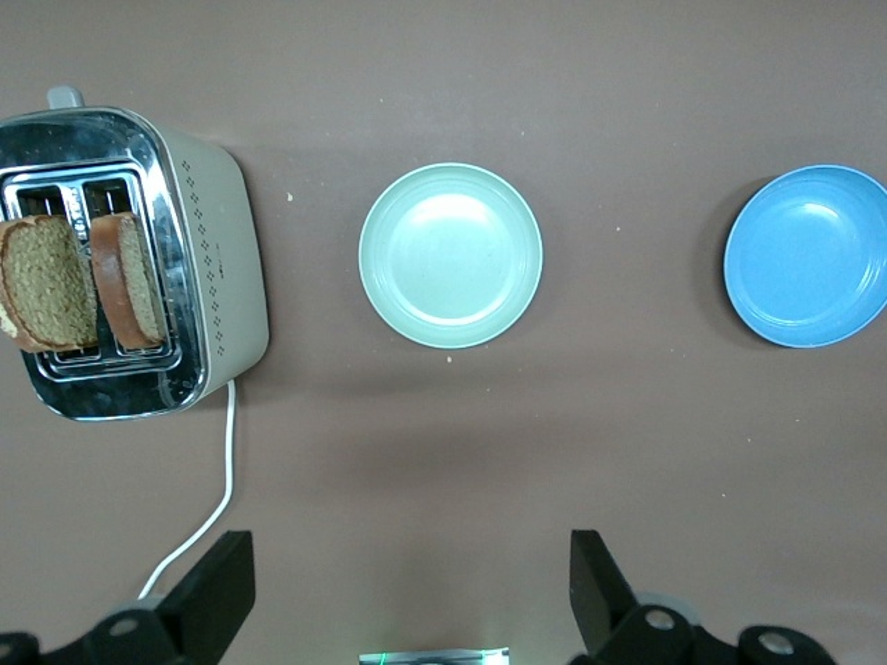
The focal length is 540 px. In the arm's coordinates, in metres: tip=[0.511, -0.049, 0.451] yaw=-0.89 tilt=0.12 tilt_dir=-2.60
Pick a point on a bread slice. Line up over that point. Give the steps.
Bread slice: at (47, 291)
Where the gripper would land: (445, 310)
Error right in the image ≈ -0.304 m
Error up in the image ≈ 0.051 m
Image right, in the arm's axes = (cos(yaw), sin(yaw)) = (cos(-0.89), sin(-0.89)) = (0.629, -0.777)
Image up, in the arm's axes = (-sin(yaw), cos(yaw)) = (0.777, 0.629)
Move = error right · image right + error up · image up = -0.304 · (0.629, -0.777) + 0.051 · (0.777, 0.629) = (-0.152, 0.268) m
Goal = tip + move = (0.511, -0.049) + (-0.152, 0.268) = (0.359, 0.219) m
Length of the move = √((-0.152)² + 0.268²) = 0.308 m
Lined up to begin with (within 0.02 m)? 0.308 ≥ 0.02, so no
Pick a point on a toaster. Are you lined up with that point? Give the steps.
Toaster: at (81, 162)
Where the gripper would land: (445, 310)
Error right in the image ≈ -0.273 m
Error up in the image ≈ 0.148 m
Image right, in the arm's axes = (cos(yaw), sin(yaw)) = (cos(-0.89), sin(-0.89)) = (0.629, -0.777)
Image up, in the arm's axes = (-sin(yaw), cos(yaw)) = (0.777, 0.629)
Move = error right · image right + error up · image up = -0.273 · (0.629, -0.777) + 0.148 · (0.777, 0.629) = (-0.057, 0.305) m
Goal = tip + move = (0.511, -0.049) + (-0.057, 0.305) = (0.454, 0.256) m
Length of the move = √((-0.057)² + 0.305²) = 0.310 m
Lined up (within 0.02 m)? 0.310 ≥ 0.02, so no
